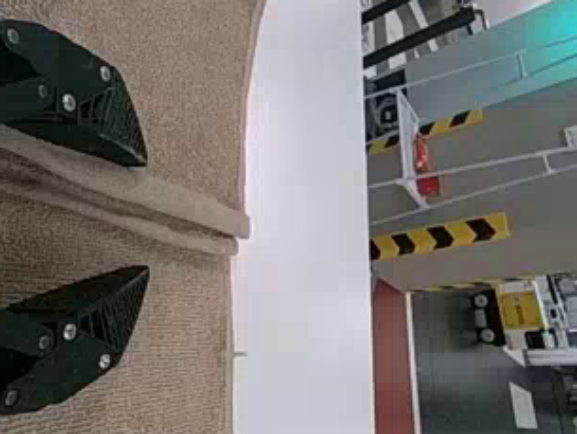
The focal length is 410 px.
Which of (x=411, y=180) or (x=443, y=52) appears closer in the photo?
(x=411, y=180)

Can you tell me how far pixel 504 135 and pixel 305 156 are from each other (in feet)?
6.433

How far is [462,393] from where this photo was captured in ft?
12.216

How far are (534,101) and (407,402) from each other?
1906 mm

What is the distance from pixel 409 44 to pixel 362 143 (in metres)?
1.736

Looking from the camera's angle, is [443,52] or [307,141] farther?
[443,52]

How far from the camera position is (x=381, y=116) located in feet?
8.130

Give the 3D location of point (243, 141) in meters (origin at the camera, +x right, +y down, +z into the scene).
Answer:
(-0.030, -0.050, 0.274)

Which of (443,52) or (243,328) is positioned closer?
(243,328)

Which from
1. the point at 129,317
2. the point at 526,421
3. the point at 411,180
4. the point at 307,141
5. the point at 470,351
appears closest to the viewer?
the point at 129,317

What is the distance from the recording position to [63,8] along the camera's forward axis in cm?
19.2

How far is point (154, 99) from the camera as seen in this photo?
0.224 meters

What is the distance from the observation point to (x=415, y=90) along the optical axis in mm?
2365

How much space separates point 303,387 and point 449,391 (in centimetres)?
368.2

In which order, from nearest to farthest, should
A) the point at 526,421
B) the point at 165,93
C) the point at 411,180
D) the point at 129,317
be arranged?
the point at 129,317
the point at 165,93
the point at 411,180
the point at 526,421

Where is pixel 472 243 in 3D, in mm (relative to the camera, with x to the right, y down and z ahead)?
(890, 129, 1983)

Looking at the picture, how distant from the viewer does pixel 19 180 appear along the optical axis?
0.536 feet

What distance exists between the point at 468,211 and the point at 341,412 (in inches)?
71.71

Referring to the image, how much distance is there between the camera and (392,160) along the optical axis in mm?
2321

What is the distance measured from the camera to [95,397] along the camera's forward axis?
0.566ft

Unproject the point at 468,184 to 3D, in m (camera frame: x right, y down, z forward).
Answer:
(0.881, -0.158, 2.002)

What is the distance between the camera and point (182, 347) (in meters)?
0.213

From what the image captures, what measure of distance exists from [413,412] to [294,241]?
273.9 centimetres
